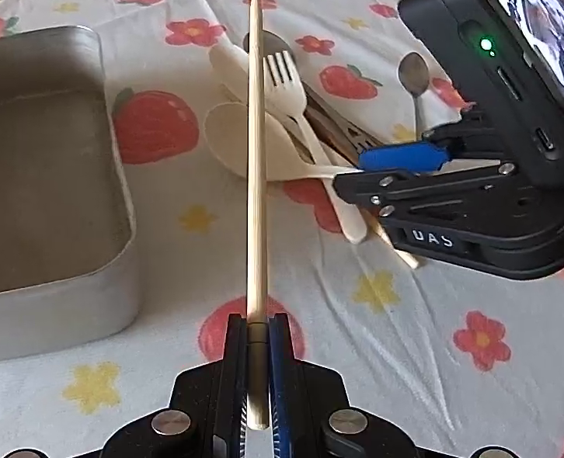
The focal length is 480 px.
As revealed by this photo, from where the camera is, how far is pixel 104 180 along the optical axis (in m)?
0.269

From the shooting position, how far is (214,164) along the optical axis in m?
0.291

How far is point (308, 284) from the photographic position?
9.69 inches

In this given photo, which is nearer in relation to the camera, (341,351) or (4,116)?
(341,351)

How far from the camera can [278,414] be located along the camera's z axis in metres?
0.087

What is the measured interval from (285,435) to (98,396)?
0.460 ft

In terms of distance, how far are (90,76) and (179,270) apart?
0.168 meters

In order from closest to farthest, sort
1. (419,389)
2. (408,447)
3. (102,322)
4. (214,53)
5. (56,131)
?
(408,447)
(102,322)
(419,389)
(56,131)
(214,53)

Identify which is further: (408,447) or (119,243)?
(119,243)

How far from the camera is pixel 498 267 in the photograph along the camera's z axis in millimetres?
155

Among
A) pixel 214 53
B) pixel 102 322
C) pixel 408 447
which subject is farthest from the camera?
pixel 214 53

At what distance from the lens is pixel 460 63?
0.137 m

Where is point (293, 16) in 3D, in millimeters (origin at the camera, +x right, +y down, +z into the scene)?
(13, -209, 440)

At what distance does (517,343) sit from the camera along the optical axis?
9.42 inches

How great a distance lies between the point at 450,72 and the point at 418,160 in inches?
4.10

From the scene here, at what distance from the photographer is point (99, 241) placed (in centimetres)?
24.3

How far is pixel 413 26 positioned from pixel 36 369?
0.207 metres

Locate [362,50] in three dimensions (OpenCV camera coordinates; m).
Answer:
(0.075, -0.162, 0.412)

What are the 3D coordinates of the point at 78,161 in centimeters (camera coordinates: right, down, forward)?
(-12.6, -4.1, 27.5)

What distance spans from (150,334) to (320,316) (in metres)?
0.083

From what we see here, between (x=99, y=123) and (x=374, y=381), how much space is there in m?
0.234

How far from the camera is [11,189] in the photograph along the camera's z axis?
0.828ft
